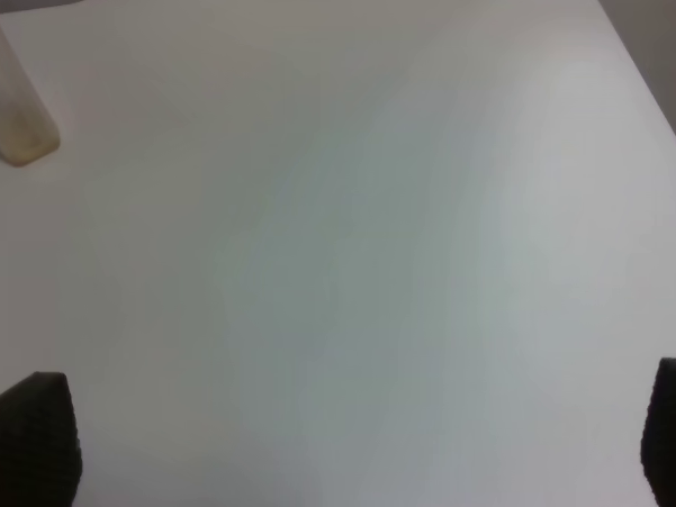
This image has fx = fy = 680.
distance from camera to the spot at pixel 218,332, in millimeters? 421 millimeters.
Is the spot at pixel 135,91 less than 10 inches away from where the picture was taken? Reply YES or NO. NO.
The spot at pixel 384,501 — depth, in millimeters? 362 millimeters.
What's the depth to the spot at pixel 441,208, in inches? 19.4 inches.
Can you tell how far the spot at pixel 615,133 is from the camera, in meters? 0.547 meters.
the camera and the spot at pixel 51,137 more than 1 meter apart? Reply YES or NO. NO.
